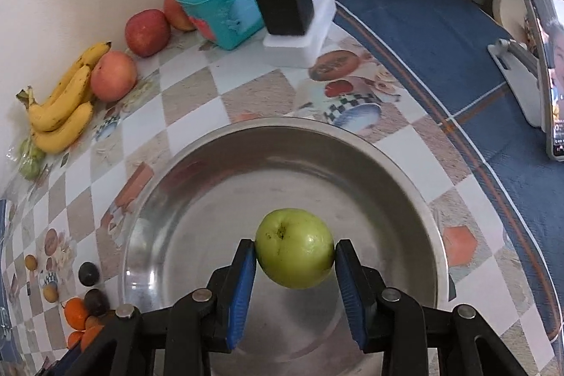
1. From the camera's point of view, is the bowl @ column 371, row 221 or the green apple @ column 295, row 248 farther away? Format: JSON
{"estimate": "bowl"}
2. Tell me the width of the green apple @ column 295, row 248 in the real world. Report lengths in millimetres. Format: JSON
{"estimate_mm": 36}
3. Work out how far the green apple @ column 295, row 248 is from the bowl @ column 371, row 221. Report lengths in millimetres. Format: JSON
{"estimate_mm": 80}
